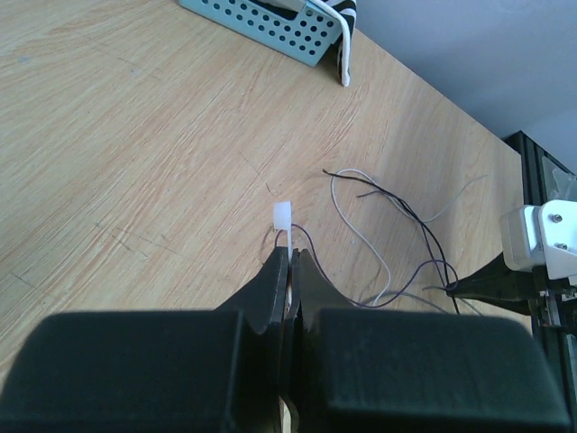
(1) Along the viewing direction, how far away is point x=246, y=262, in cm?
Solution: 31 centimetres
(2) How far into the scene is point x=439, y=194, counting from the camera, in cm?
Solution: 49 centimetres
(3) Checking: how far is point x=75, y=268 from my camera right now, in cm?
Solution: 25 centimetres
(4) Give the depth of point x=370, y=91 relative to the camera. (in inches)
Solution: 21 inches
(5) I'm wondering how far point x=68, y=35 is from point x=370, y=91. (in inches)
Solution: 15 inches
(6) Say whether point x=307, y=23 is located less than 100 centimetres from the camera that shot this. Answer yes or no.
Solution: Yes
